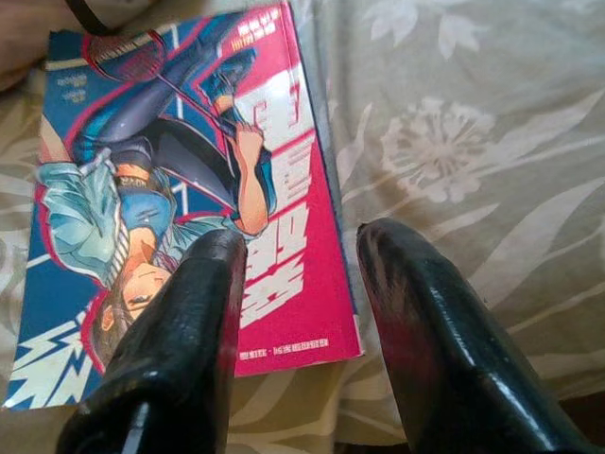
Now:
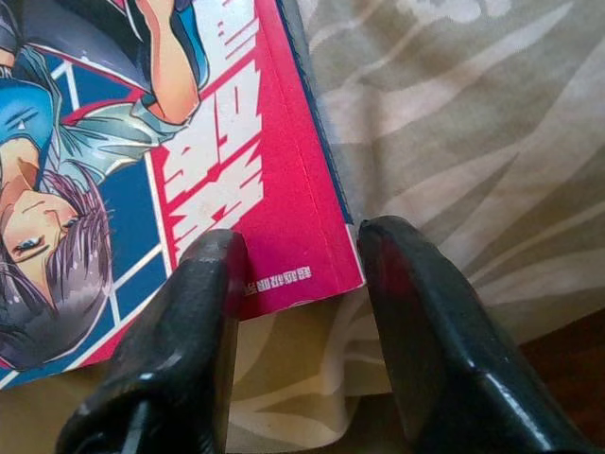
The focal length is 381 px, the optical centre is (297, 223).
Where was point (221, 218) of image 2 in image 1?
[273, 300]
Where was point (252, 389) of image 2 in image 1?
[268, 426]
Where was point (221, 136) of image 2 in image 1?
[279, 247]
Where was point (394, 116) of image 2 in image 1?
hidden
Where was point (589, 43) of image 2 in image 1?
[506, 229]
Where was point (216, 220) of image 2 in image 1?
[269, 300]
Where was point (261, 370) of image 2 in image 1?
[277, 412]
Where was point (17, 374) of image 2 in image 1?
hidden
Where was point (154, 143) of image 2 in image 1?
hidden
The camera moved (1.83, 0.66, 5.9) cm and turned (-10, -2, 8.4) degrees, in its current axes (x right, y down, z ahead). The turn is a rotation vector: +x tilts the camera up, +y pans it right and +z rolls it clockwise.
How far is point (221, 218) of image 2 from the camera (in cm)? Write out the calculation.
In image 1: (273, 300)
Lens distortion: small
With the camera's turn undone = (273, 300) rotated by (10, 2, -8.4) degrees = (293, 234)
Parallax in x = 293 - 221 = 72 px
Pixels from centre = 293 - 297 = -4 px
Depth = (focal length * move right - pixels from centre * move ahead) / parallax = (381 * 1.83 - (-4) * 5.9) / 72 = (697.23 - (-23.6)) / 72 = 720.83 / 72 = 10.0 cm
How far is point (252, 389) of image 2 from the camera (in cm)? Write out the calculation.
In image 1: (268, 426)
Lens distortion: small
With the camera's turn undone = (268, 426) rotated by (10, 2, -8.4) degrees = (306, 348)
Parallax in x = 306 - 252 = 54 px
Pixels from centre = 306 - 297 = 9 px
Depth = (focal length * move right - pixels from centre * move ahead) / parallax = (381 * 1.83 - 9 * 5.9) / 54 = (697.23 - 53.1) / 54 = 644.13 / 54 = 11.9 cm
